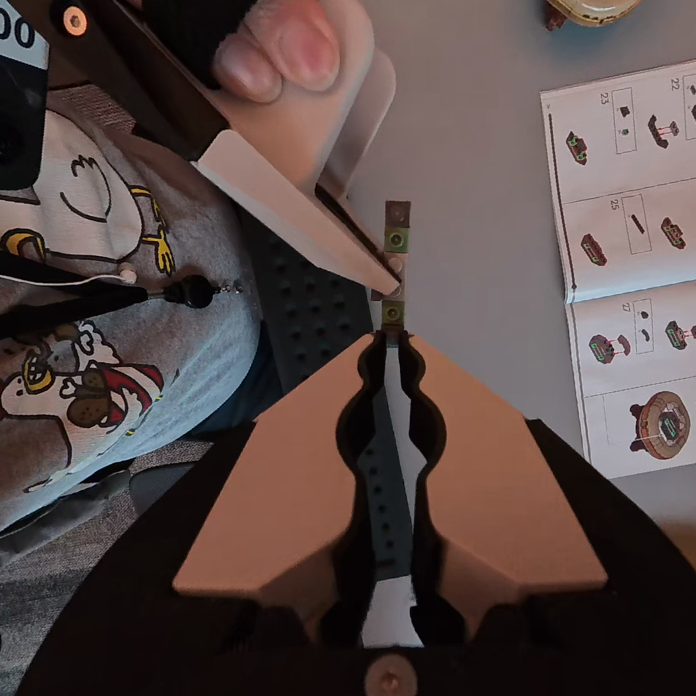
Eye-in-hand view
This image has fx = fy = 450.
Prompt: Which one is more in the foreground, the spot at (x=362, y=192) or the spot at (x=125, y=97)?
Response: the spot at (x=125, y=97)

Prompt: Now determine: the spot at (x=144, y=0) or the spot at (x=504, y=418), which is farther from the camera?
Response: the spot at (x=144, y=0)

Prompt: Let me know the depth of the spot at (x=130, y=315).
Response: 39.0 centimetres

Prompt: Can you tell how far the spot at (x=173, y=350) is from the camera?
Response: 41.5 centimetres

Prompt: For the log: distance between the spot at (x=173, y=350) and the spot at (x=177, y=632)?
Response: 37.8 centimetres

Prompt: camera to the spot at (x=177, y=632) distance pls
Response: 6.0 centimetres

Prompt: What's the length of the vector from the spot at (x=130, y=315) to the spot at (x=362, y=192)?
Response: 23.1 centimetres

